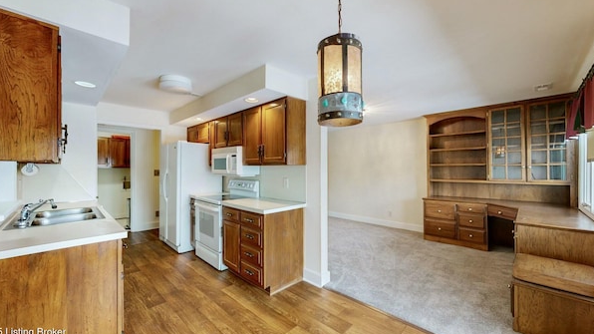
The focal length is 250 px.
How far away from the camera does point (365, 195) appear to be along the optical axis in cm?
598

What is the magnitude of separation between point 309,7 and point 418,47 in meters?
1.15

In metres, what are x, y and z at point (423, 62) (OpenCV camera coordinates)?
(1.27, -1.06, 2.56)

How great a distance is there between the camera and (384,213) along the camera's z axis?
5652 mm

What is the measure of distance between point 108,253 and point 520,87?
15.5 feet

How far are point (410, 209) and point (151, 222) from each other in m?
5.45

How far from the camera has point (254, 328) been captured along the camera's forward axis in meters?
2.02

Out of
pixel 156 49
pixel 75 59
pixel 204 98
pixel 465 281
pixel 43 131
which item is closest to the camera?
pixel 43 131

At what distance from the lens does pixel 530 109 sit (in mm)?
3868

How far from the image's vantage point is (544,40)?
2141mm

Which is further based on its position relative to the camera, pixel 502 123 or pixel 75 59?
pixel 502 123

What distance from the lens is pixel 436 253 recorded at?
12.7 feet

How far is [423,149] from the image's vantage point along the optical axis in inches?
200

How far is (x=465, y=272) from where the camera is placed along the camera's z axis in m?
3.18

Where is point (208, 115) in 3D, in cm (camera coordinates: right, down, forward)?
(-139, -81, 387)

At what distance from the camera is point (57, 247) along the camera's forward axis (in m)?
1.32

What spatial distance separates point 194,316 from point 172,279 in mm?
885

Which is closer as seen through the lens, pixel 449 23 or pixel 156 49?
pixel 449 23

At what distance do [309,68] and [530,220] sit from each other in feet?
8.82

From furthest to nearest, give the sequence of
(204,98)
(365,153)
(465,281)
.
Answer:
1. (365,153)
2. (204,98)
3. (465,281)

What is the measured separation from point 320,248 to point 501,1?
255cm

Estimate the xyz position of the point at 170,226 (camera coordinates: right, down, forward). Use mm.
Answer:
(-2052, 972, 3958)

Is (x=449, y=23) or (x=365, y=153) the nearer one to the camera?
(x=449, y=23)
